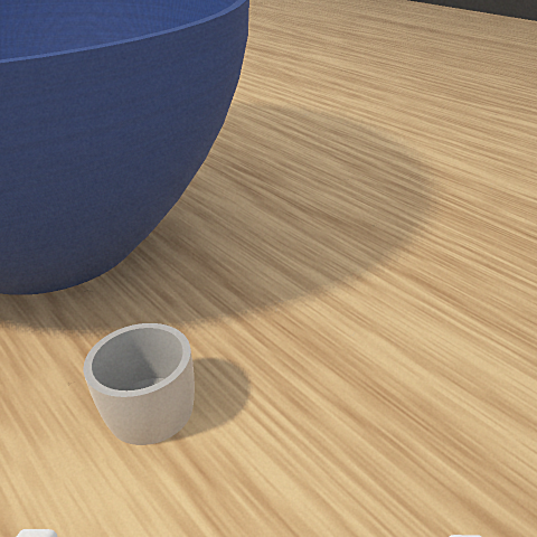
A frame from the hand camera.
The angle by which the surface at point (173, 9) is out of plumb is 15 degrees.
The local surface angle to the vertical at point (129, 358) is 4 degrees.
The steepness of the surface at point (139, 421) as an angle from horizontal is 86 degrees.
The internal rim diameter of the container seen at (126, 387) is 0.034 meters.
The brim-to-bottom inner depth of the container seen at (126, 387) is 0.027 meters.
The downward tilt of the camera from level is 35 degrees.
